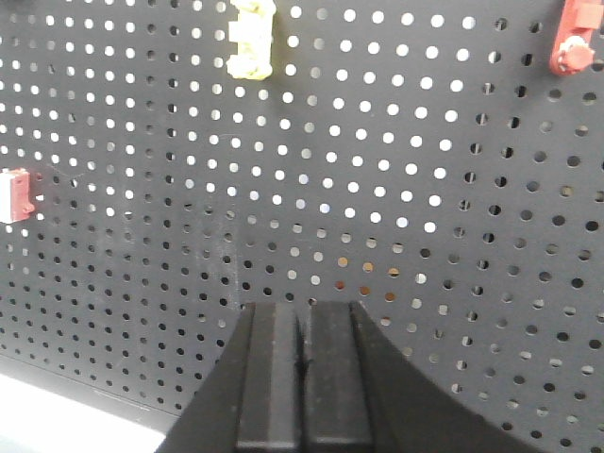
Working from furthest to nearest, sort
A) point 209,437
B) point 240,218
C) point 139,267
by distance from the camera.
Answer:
point 139,267 > point 240,218 > point 209,437

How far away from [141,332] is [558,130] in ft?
1.02

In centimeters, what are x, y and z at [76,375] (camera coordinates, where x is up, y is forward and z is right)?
(-13.4, 38.5, -18.5)

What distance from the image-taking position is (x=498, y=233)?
0.26 meters

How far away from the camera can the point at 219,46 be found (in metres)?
0.29

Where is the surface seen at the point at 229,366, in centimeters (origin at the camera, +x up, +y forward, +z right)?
(-2.9, 8.7, -1.3)

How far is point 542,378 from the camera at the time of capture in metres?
0.27

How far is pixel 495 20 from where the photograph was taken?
0.784 ft

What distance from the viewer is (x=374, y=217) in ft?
0.93

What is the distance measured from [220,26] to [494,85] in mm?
163

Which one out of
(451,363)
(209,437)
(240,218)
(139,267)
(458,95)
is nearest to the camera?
(209,437)

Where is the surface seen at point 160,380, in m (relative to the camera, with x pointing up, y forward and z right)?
(-0.131, 0.364, -0.110)

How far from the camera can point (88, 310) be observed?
1.233 ft

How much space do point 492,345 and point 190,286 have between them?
204mm

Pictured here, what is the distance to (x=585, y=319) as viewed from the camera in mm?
256

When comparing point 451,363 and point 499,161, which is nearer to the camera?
point 499,161

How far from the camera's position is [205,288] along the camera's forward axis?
0.33 m

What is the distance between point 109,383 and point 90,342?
0.04 m

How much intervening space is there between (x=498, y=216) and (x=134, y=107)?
0.24m

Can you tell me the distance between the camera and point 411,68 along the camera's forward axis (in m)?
0.26

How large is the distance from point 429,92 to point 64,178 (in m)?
0.27

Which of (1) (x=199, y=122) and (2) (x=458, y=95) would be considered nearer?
(2) (x=458, y=95)

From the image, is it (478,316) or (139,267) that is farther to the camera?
(139,267)
